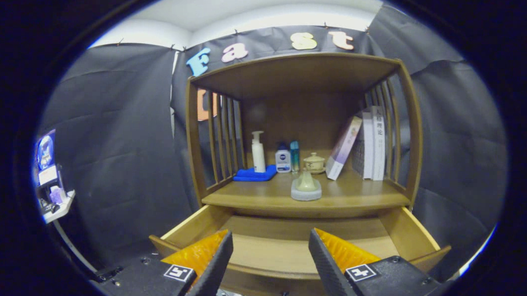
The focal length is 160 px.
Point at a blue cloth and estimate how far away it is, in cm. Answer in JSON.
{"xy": [245, 175], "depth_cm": 58.4}
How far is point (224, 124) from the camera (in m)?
0.553
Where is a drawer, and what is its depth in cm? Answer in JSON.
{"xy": [270, 239], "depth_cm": 38.8}
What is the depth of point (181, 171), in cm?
115.5
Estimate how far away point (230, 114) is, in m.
0.598
